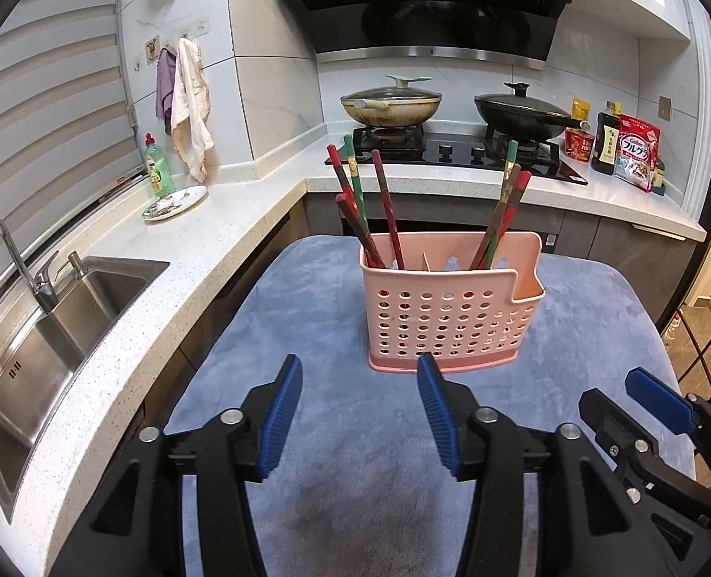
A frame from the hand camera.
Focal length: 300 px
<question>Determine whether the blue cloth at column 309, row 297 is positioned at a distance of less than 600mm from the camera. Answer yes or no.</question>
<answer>yes</answer>
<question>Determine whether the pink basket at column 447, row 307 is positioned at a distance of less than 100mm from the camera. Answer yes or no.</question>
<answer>no</answer>
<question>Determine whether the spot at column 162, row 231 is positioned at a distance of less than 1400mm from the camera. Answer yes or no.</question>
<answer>yes</answer>
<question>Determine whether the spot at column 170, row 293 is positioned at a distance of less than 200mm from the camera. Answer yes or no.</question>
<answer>no</answer>
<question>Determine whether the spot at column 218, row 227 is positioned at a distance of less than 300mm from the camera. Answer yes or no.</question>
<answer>no</answer>
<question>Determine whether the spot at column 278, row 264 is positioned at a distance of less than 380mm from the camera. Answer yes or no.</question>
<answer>no</answer>
